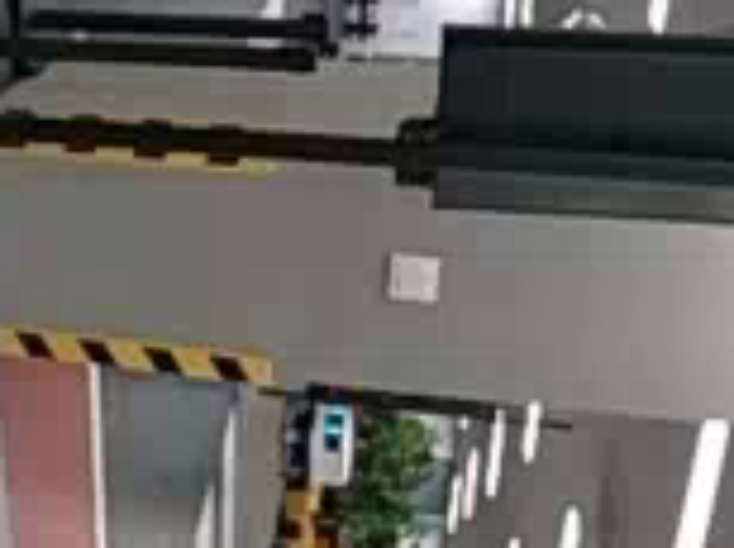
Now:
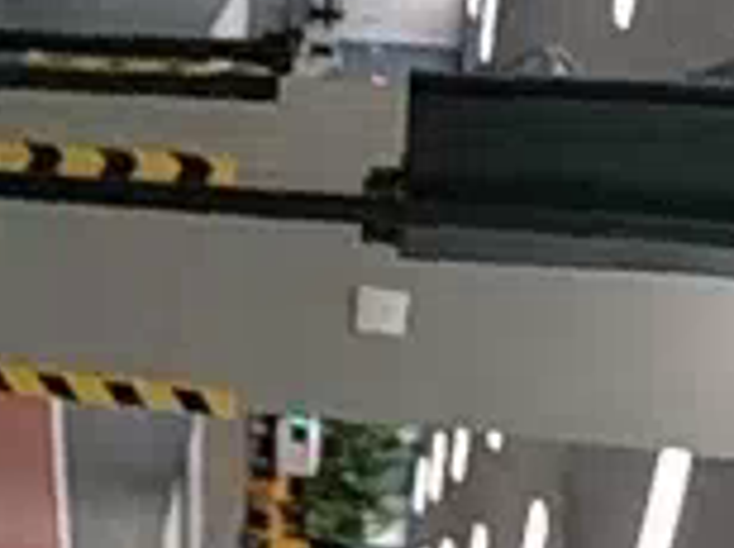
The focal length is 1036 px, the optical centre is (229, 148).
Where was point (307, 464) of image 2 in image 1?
[340, 474]
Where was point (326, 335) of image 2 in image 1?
[358, 302]
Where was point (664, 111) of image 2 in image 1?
[689, 60]
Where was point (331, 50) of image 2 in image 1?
[365, 61]
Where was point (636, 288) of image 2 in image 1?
[666, 256]
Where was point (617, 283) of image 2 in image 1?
[647, 251]
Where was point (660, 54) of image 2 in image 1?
hidden
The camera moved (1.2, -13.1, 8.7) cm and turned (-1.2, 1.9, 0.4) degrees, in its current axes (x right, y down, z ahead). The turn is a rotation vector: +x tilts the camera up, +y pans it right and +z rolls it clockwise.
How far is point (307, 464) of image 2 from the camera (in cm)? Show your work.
Match in image 1: (340, 474)
Lens distortion: small
With the camera's turn undone = (340, 474) rotated by (1.2, -1.9, -0.4) degrees = (307, 449)
Parallax in y = 449 - 464 = -15 px
Pixels from centre = 449 - 148 = 301 px
Depth = (focal length * move down - pixels from centre * move ahead) / parallax = (1036 * (-13.1) - 301 * 8.7) / (-15) = (-13571.6 - 2618.7) / (-15) = -16190.3 / (-15) = 1079.4 cm
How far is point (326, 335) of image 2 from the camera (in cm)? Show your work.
Match in image 1: (358, 302)
Lens distortion: small
With the camera's turn undone = (358, 302) rotated by (1.2, -1.9, -0.4) degrees = (324, 279)
Parallax in y = 279 - 335 = -56 px
Pixels from centre = 279 - 148 = 131 px
Depth = (focal length * move down - pixels from centre * move ahead) / parallax = (1036 * (-13.1) - 131 * 8.7) / (-56) = (-13571.6 - 1139.7) / (-56) = -14711.3 / (-56) = 262.7 cm
